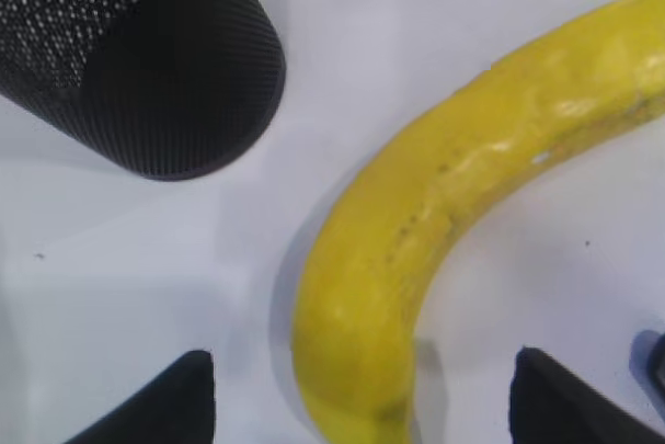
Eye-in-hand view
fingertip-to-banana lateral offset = Right: 66 mm
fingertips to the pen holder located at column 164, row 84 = 95 mm
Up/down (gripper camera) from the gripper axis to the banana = Up
